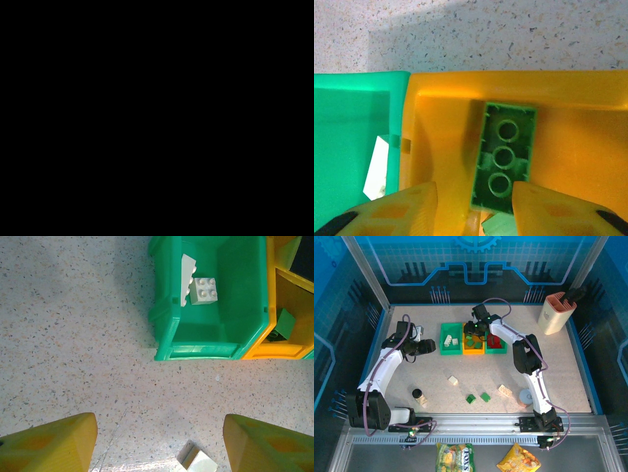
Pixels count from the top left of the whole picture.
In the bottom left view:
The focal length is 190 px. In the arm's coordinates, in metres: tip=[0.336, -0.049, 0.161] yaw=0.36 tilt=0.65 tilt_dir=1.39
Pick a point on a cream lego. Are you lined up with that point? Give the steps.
Cream lego: at (198, 461)
Where the gripper would land if it went straight down: (115, 390)
Offset right in the image ~ 0.107 m
Offset up in the image ~ -0.095 m
Image right, in the arm's axes = (cos(yaw), sin(yaw)) = (cos(0.36), sin(0.36)) = (0.936, 0.352)
Image up, in the arm's axes = (-sin(yaw), cos(yaw)) = (-0.352, 0.936)
Move = offset right * image right + offset up * image up = 0.107 * (0.936, 0.352) + (-0.095) * (-0.352, 0.936) = (0.134, -0.051) m
Goal = tip + move = (0.336, -0.049) + (0.134, -0.051) = (0.470, -0.100) m
Distance to move = sqrt(0.134**2 + (-0.051)**2) = 0.143 m
Lined up (within 0.02 m)? 0.143 >= 0.02, so no
